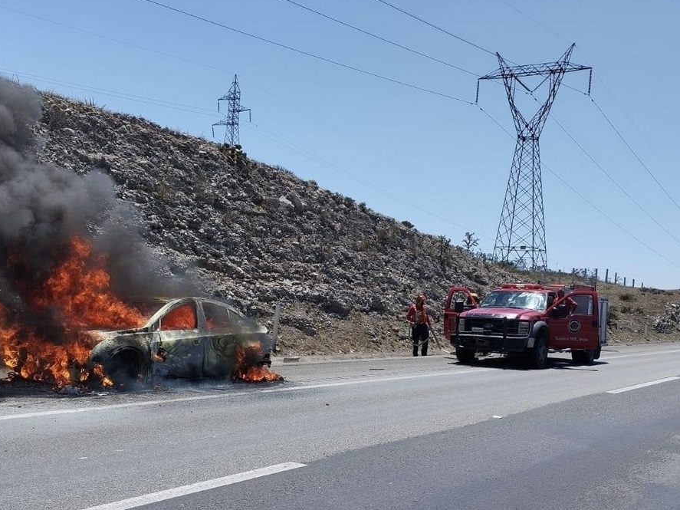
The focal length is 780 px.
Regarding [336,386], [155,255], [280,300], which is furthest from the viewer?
[280,300]

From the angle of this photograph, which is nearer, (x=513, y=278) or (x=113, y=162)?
(x=113, y=162)

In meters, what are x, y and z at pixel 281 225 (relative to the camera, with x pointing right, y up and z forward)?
(-2.20, 1.10, 29.28)

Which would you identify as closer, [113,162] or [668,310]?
[113,162]

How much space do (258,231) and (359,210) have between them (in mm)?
8744

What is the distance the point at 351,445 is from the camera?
8197mm

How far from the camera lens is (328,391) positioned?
42.2ft

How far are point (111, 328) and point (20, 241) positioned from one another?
256 centimetres

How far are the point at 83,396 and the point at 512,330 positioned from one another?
40.3ft

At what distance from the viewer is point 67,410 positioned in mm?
9473

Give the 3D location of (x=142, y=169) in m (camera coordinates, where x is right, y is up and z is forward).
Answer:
(-6.73, 2.89, 26.21)

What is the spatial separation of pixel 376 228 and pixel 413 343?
39.0ft

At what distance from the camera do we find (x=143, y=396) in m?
11.0

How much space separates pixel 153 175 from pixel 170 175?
2.69 ft

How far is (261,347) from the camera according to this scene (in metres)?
13.4

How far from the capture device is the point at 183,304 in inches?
479

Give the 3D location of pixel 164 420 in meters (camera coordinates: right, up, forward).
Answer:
(-2.07, -1.95, 9.14)

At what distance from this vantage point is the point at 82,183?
14423 millimetres

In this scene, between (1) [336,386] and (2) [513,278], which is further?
(2) [513,278]

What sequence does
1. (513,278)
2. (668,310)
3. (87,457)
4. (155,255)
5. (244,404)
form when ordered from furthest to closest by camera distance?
(668,310), (513,278), (155,255), (244,404), (87,457)

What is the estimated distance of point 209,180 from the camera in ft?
94.0

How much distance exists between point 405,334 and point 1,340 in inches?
692

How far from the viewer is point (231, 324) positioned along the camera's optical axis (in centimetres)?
1289
